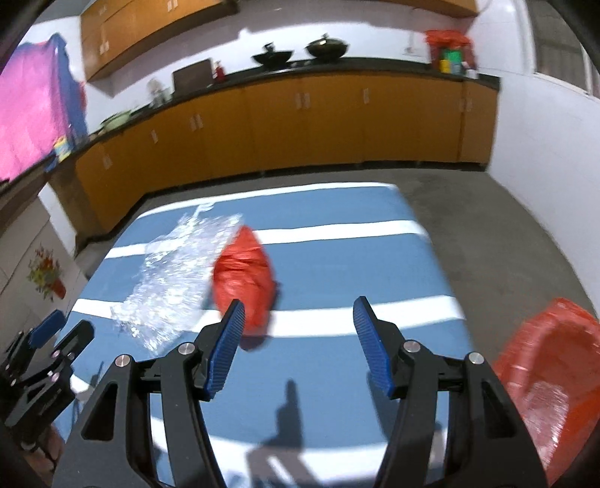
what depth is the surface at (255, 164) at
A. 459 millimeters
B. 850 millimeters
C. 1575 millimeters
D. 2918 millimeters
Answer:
C
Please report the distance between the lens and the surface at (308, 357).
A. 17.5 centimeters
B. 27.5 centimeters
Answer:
A
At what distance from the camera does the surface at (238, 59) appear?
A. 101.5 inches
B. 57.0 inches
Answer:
B
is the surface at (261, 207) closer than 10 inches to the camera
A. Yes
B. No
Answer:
B
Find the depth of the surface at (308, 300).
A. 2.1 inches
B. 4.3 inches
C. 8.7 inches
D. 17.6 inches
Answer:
C
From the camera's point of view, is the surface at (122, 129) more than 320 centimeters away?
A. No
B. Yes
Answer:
A
